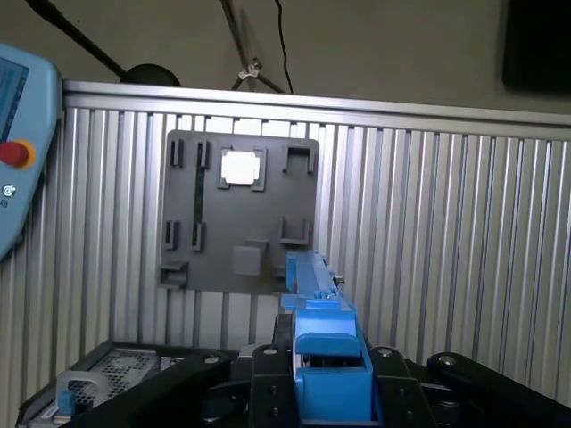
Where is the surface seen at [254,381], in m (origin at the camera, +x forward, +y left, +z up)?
(0.095, 0.008, -0.044)

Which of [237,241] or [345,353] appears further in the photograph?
[237,241]

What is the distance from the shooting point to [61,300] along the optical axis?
474 millimetres

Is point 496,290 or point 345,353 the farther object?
point 496,290

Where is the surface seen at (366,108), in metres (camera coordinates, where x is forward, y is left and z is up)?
(0.485, -0.111, 0.152)

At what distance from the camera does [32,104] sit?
44.5 cm

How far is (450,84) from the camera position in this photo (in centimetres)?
130.1

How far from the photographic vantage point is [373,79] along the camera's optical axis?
1.296m

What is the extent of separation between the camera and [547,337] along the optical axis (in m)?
0.491

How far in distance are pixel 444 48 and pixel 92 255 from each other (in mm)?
1375

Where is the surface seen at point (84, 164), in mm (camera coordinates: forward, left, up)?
(484, 277, 75)

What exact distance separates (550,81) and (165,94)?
138.8 cm

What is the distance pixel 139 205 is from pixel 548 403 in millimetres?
482

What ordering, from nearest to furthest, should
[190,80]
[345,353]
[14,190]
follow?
1. [345,353]
2. [14,190]
3. [190,80]

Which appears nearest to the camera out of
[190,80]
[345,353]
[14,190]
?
[345,353]

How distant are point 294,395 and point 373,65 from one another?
139.3cm

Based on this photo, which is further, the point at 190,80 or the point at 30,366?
the point at 190,80

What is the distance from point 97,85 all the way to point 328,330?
507 mm

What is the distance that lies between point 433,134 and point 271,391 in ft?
1.611

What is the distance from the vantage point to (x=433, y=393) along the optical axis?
0.353 feet

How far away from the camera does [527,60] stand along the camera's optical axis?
4.097 ft

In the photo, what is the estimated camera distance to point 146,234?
482 mm

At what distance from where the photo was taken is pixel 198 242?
1.519 feet
